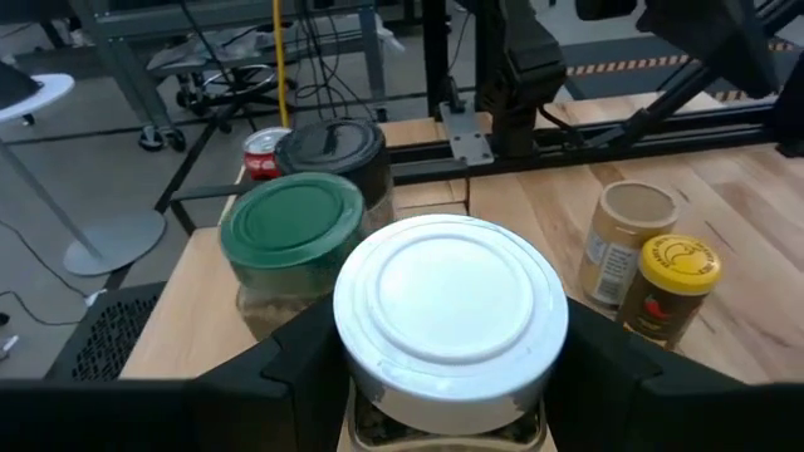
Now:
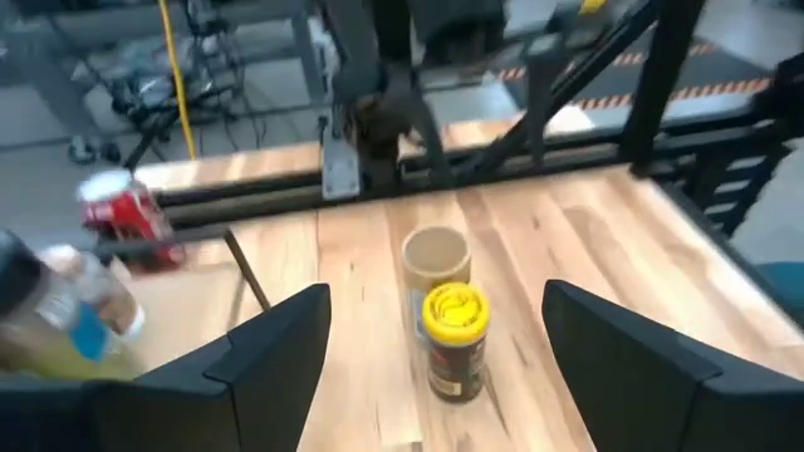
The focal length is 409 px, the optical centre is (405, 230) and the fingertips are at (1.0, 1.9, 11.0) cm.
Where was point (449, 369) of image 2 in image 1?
[659, 324]
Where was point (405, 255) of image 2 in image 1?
[606, 206]
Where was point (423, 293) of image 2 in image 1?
[624, 245]
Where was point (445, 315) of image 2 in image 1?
[675, 263]
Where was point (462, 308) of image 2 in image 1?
[691, 257]
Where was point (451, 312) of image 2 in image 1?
[681, 260]
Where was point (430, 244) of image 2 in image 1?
[631, 196]
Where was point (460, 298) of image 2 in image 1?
[685, 247]
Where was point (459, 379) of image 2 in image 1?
[665, 337]
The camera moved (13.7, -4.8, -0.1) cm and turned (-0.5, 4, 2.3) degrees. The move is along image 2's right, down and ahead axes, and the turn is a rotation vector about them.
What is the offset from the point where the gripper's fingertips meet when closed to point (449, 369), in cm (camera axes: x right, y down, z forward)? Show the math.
Same point in image 1: (659, 324)
Lens distortion: small
Corrected for the turn = (659, 324) rotated by (0.5, -4, -2.3) degrees = (624, 307)
Shift in x = 624 - 449 = 175 px
Pixels from centre = 624 - 405 = 219 px
Depth = (focal length * move right - pixels from centre * move ahead) / shift = (409 * 13.7 - 219 * (-0.1)) / 175 = (5603.3 - (-21.9)) / 175 = 5625.2 / 175 = 32.1 cm
Right of the camera = (x - centre x) * depth / focal length = (449 - 405) * 32.1 / 409 = 3.5 cm
Down from the camera = (y - centre y) * depth / focal length = (369 - 230) * 32.1 / 409 = 10.9 cm
From the fingertips = (right, down, depth) - fingertips = (3.5, 10.9, 32.1) - (1.0, 1.9, 11.0) = (2.5, 9.0, 21.1) cm
Would the fingertips close on that exact spot? no
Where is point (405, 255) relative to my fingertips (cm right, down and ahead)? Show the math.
Same point in image 1: (606, 206)
Lens distortion: small
Corrected for the turn = (606, 206) rotated by (0.5, -4, -2.3) degrees = (571, 196)
Shift in x = 571 - 405 = 166 px
Pixels from centre = 571 - 405 = 166 px
Depth = (focal length * move right - pixels from centre * move ahead) / shift = (409 * 13.7 - 166 * (-0.1)) / 166 = (5603.3 - (-16.6)) / 166 = 5619.9 / 166 = 33.9 cm
Right of the camera = (x - centre x) * depth / focal length = (405 - 405) * 33.9 / 409 = 0.0 cm
Down from the camera = (y - centre y) * depth / focal length = (255 - 230) * 33.9 / 409 = 2.1 cm
From the fingertips = (right, down, depth) - fingertips = (0.0, 2.1, 33.9) - (1.0, 1.9, 11.0) = (-1.0, 0.2, 22.9) cm
Would the fingertips close on that exact spot? no
